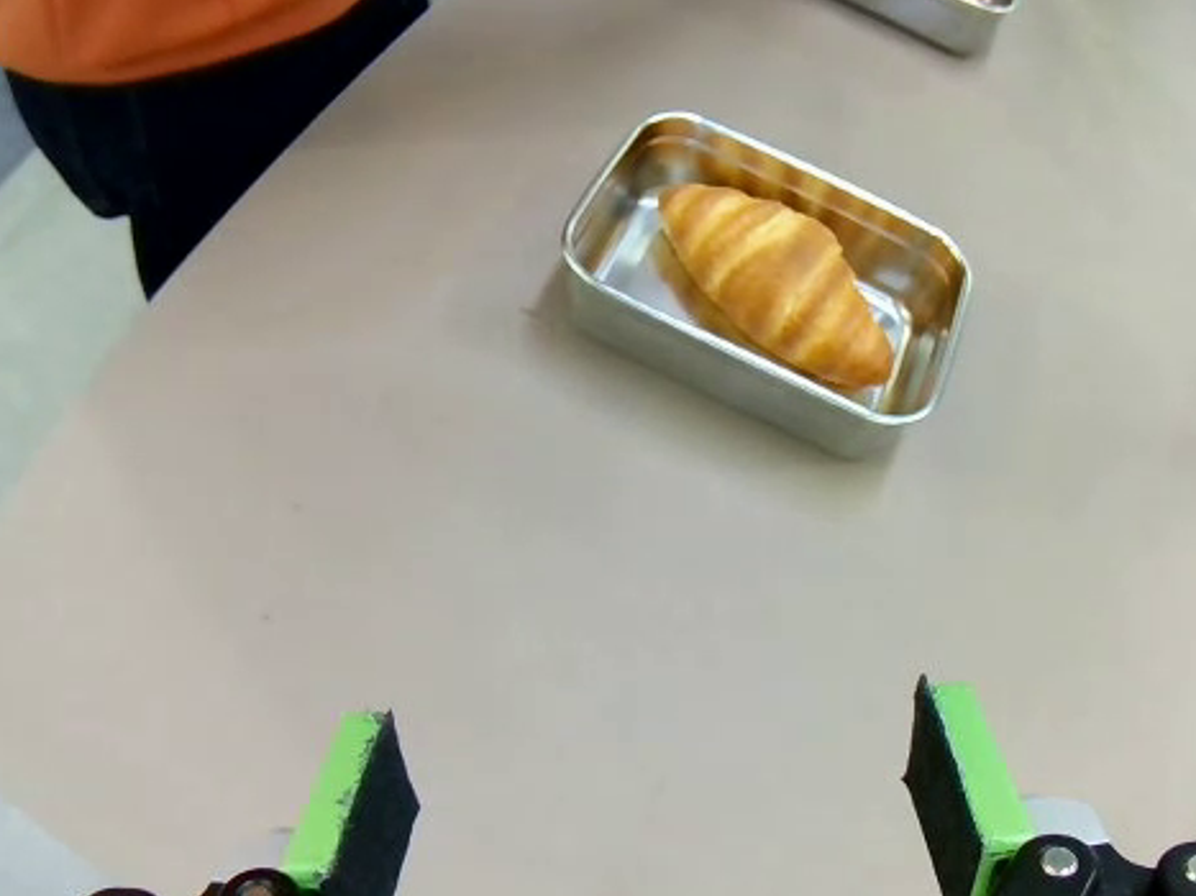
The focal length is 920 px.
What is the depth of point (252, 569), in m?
0.37
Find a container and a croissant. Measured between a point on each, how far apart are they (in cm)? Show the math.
Container: at (925, 288), depth: about 47.2 cm
Croissant: at (767, 262), depth: about 43.1 cm
Gap in the image plane: about 9.1 cm
Depth gap = 47.2 - 43.1 = 4.1 cm
Straight-line distance = sqrt(gap in the image plane^2 + depth gap^2) = sqrt(9.1^2 + 4.1^2) = 10.0 cm
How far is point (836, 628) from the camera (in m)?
0.41
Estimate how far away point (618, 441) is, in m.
0.42
